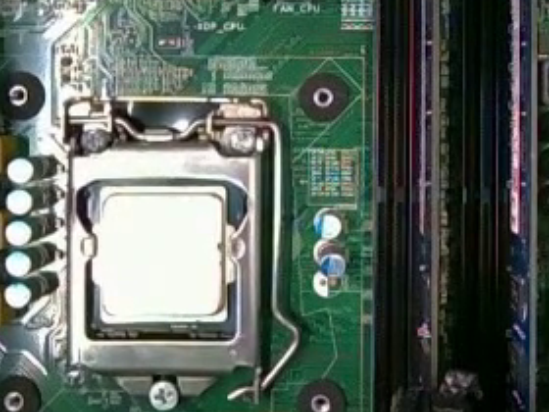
The camera is separated from the point at x=424, y=360 by 188 mm.
The distance from the camera to the point at x=79, y=59 is 198 mm.
The straight-line distance between the point at x=534, y=199 and the point at x=424, y=360 is 49 mm.
The difference in camera distance, the point at x=79, y=159 minus the point at x=534, y=199, is 29 mm.
Seen from the camera, the point at x=491, y=179 lies at a depth of 179 mm.
The distance from the camera to the point at x=2, y=77 comes out to 200 mm.
Going straight from the point at x=79, y=159 to the point at x=2, y=77 covers 30 mm.
